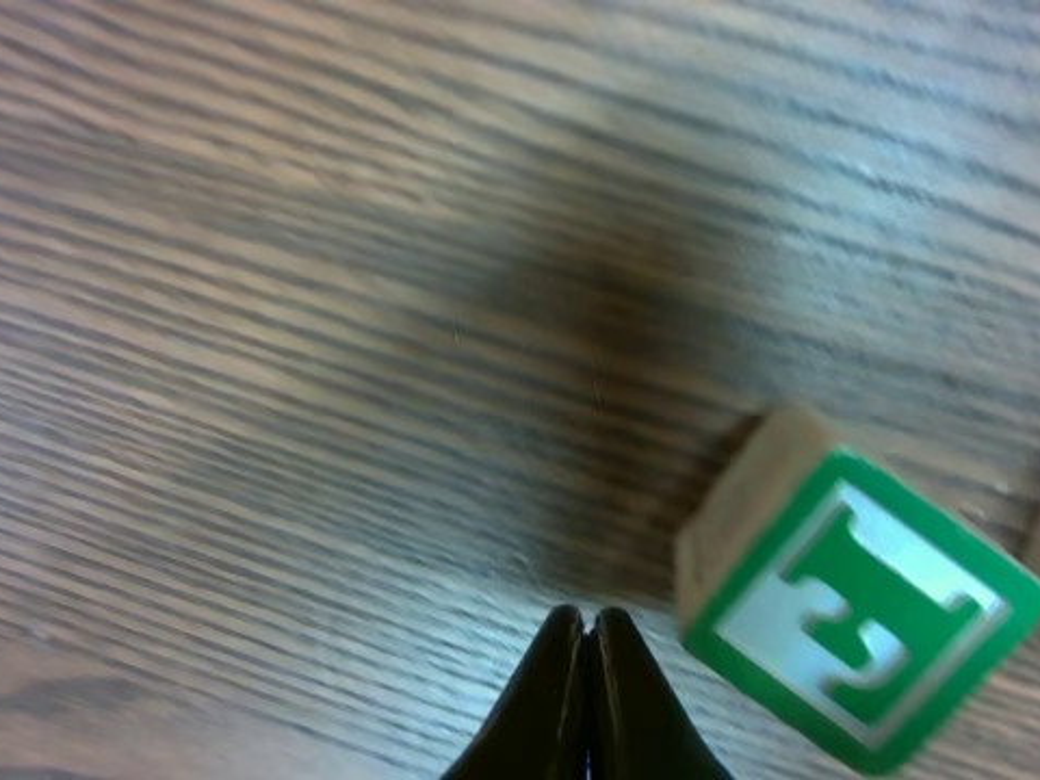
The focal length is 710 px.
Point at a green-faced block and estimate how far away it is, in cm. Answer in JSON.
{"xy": [859, 607], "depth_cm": 7.6}
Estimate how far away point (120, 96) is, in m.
0.108
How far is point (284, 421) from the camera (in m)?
0.113
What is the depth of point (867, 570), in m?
0.075
